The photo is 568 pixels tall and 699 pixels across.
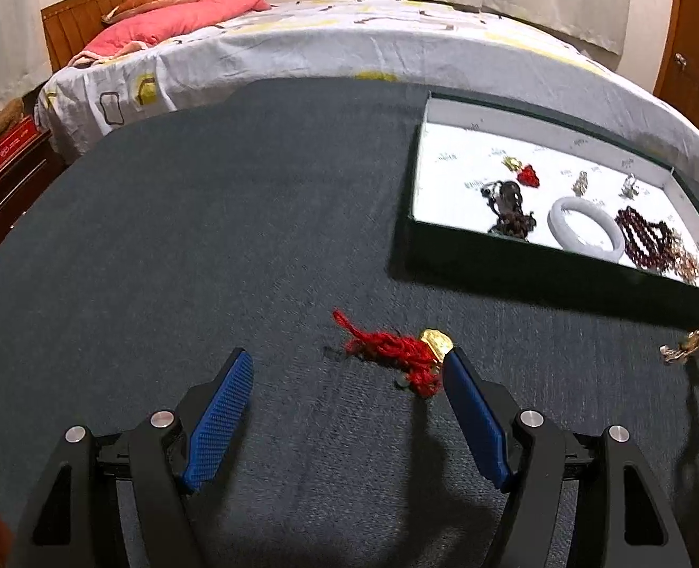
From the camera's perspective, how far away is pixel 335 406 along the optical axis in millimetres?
137

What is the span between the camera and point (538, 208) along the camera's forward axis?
0.217 meters

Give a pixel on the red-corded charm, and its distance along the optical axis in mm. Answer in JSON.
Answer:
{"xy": [402, 348], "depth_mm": 143}

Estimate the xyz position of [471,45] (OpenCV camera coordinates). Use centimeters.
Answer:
(20.6, -39.9, 41.2)

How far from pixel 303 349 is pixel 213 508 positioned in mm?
88

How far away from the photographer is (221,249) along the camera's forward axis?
7.76 inches

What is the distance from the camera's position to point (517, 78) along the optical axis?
416 millimetres

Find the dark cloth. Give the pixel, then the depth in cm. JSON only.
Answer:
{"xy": [190, 226], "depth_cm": 21.2}

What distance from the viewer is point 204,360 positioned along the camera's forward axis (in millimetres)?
151

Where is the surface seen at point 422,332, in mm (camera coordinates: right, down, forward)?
(36, 24, 158)

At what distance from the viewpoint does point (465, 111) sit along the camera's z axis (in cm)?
28.5

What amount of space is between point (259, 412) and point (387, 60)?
560 millimetres

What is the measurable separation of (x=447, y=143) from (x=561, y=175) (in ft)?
0.380

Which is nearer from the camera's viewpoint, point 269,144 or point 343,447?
point 343,447

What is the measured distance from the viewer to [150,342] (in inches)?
6.13

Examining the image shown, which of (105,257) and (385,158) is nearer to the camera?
(105,257)

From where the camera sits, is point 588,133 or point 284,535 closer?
point 284,535

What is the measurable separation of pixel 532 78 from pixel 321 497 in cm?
61.5

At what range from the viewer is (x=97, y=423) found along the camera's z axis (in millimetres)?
124
